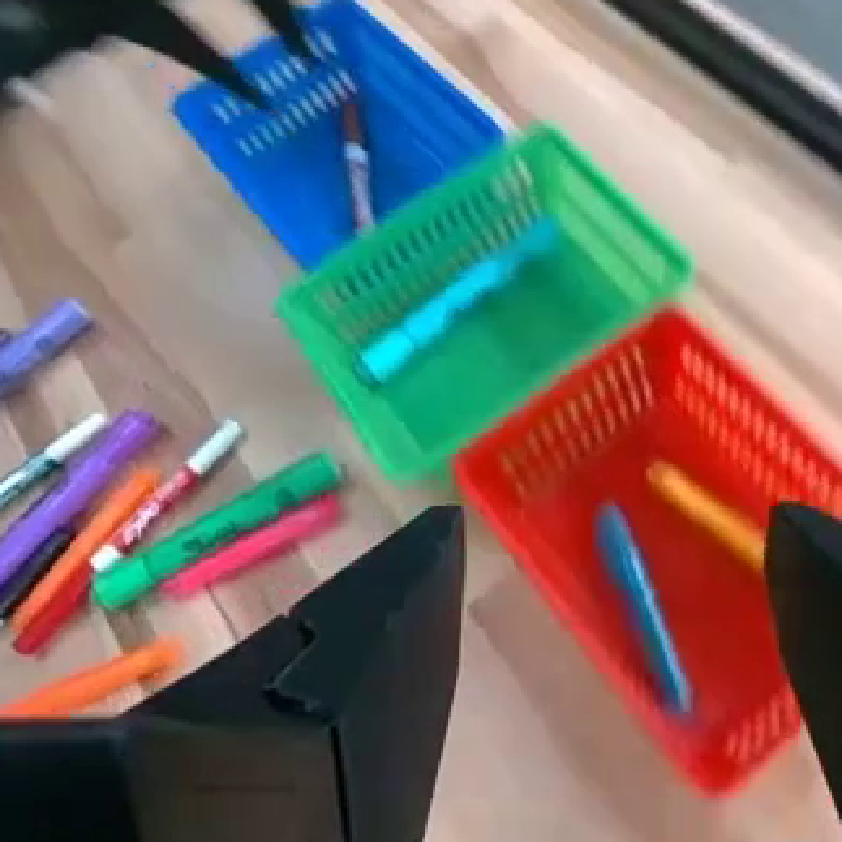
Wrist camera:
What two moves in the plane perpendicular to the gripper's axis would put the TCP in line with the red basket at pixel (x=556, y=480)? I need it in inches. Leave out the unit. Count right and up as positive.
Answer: [-0.2, -4.5]
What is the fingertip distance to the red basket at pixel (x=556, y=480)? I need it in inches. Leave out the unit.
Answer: 10.5
